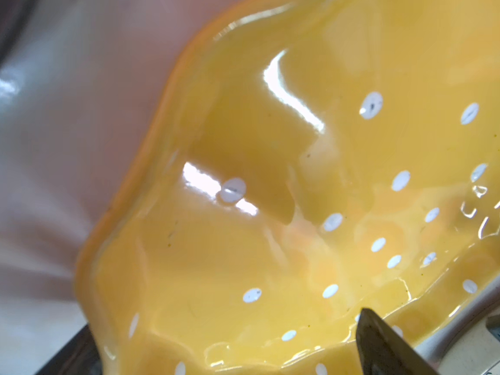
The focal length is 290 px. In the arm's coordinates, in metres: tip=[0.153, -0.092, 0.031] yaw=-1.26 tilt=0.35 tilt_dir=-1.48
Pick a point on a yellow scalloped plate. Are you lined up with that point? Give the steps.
Yellow scalloped plate: pixel (379, 115)
Spot straight below the gripper: (223, 294)
Gap right in the image ~ 0.053 m
Gap up in the image ~ 0.056 m
Image right, in the arm's axes = (cos(yaw), sin(yaw)) = (cos(-1.26), sin(-1.26)) = (0.306, -0.952)
Image up, in the arm's axes = (-sin(yaw), cos(yaw)) = (0.952, 0.306)
Move = gap right * image right + gap up * image up = 0.053 * (0.306, -0.952) + 0.056 * (0.952, 0.306) = (0.070, -0.033) m
New position = tip + move = (0.153, -0.092) + (0.070, -0.033) = (0.223, -0.125) m
Distance to move = sqrt(0.070**2 + (-0.033)**2) = 0.077 m
Lined up (within 0.02 m)? 0.077 >= 0.02, so no
